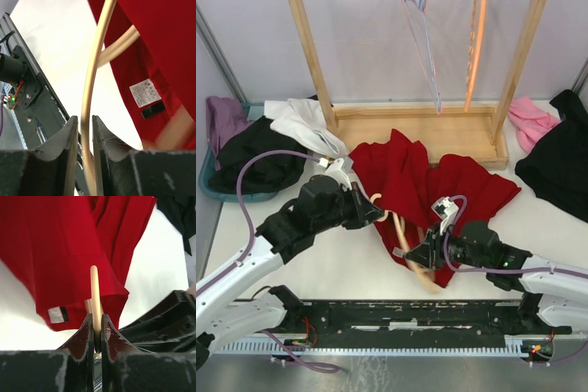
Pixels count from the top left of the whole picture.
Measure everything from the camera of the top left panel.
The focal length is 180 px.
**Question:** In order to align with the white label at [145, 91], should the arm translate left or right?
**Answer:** right

